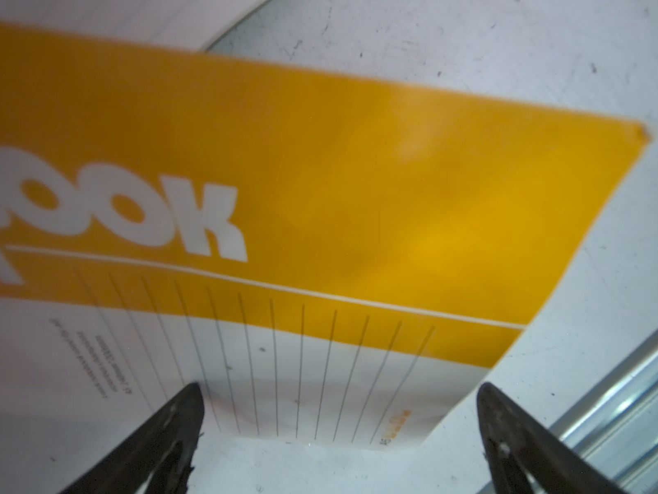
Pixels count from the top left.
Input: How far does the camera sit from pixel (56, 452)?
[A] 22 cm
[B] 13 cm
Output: B
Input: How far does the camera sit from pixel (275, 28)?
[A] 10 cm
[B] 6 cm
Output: A
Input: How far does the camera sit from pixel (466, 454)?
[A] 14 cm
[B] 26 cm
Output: A
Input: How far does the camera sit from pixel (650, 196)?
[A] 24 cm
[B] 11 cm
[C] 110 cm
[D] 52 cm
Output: B
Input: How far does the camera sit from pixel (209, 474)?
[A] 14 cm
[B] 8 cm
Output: A
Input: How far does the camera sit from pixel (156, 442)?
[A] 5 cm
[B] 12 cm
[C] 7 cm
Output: C
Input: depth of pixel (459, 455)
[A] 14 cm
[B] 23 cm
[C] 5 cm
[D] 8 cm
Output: A
